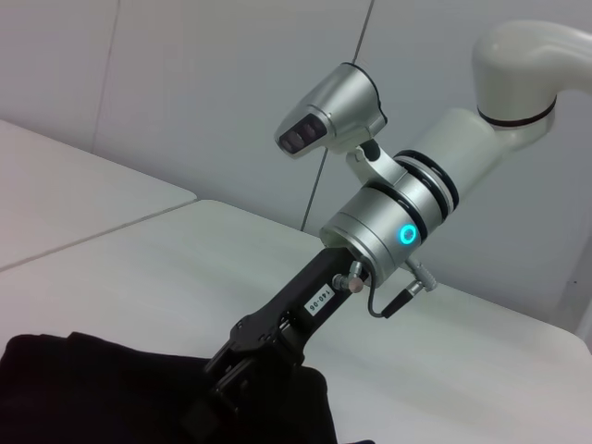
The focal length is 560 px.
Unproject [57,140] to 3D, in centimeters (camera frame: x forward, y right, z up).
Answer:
(96.3, -39.3, 14.4)

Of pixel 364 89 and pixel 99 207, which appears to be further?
pixel 99 207

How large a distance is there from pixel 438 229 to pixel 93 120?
583 mm

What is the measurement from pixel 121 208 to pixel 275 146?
0.850ft

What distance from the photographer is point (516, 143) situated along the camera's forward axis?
1.416 feet

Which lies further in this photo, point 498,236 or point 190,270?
point 498,236

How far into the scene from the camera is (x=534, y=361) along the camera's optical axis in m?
0.651

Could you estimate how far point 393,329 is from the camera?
2.050 ft

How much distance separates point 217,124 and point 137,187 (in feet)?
0.527

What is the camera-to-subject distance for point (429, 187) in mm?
403

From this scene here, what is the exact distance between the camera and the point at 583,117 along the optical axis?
0.762 meters

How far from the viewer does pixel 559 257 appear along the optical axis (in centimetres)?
81.2

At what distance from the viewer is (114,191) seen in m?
0.796

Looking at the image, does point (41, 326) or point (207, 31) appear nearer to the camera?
point (41, 326)

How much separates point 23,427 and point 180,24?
2.224ft

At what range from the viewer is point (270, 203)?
0.902 meters

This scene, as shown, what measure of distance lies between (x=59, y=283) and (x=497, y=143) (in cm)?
38.9

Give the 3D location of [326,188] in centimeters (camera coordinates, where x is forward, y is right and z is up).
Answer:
(87.2, 5.6, 5.8)

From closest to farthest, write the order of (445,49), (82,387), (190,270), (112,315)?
1. (82,387)
2. (112,315)
3. (190,270)
4. (445,49)

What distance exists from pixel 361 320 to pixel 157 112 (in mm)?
499

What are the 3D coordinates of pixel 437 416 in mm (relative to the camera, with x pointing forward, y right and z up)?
(481, 124, -162)

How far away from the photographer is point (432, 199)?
40.4cm

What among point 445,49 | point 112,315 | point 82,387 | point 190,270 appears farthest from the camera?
point 445,49
